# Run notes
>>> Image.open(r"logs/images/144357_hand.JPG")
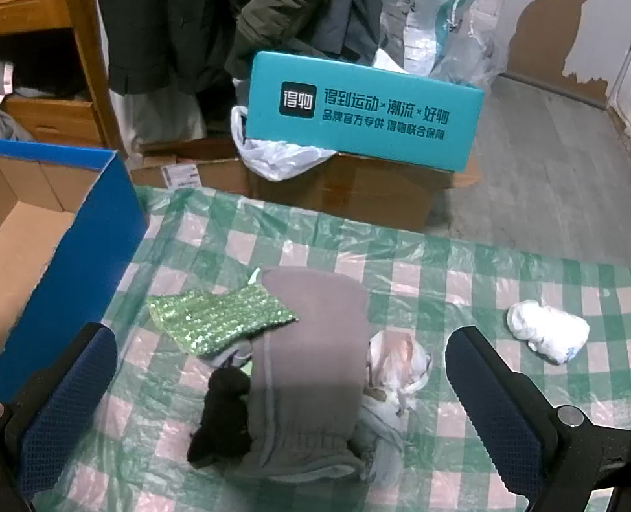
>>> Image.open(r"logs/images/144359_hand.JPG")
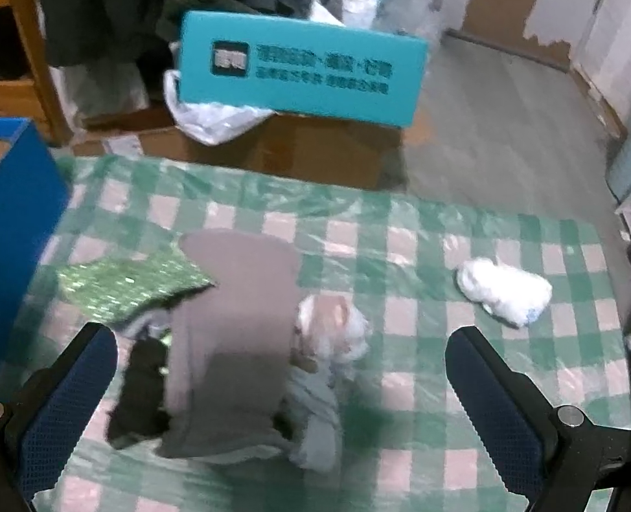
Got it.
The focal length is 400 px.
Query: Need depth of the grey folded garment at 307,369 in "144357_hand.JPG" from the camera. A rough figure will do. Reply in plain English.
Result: The camera is separated from the grey folded garment at 307,369 in "144357_hand.JPG" by 31 cm.
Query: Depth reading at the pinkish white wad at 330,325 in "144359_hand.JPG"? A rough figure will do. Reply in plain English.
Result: The scene depth at the pinkish white wad at 330,325 in "144359_hand.JPG" is 31 cm.
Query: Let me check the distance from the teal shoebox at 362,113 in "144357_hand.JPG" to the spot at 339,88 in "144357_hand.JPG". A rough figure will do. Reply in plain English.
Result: A straight line from the teal shoebox at 362,113 in "144357_hand.JPG" to the spot at 339,88 in "144357_hand.JPG" would be 5 cm long.
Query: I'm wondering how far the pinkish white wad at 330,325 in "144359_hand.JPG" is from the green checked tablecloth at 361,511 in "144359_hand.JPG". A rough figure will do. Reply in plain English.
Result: The actual distance between the green checked tablecloth at 361,511 in "144359_hand.JPG" and the pinkish white wad at 330,325 in "144359_hand.JPG" is close to 15 cm.
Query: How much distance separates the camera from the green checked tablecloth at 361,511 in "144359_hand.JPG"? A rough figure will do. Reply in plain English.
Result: The camera is separated from the green checked tablecloth at 361,511 in "144359_hand.JPG" by 26 cm.
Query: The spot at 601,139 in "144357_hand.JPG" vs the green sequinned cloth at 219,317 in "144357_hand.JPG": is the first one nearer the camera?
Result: no
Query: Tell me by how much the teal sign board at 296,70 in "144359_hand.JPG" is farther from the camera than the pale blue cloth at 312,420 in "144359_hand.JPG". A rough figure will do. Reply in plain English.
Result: With the pale blue cloth at 312,420 in "144359_hand.JPG" set to zero depth, the teal sign board at 296,70 in "144359_hand.JPG" sits at 24 cm.
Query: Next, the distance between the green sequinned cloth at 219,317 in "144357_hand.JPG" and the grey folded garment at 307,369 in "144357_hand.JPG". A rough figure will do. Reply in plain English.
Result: Measured in 3D, the distance from the green sequinned cloth at 219,317 in "144357_hand.JPG" to the grey folded garment at 307,369 in "144357_hand.JPG" is 8 cm.
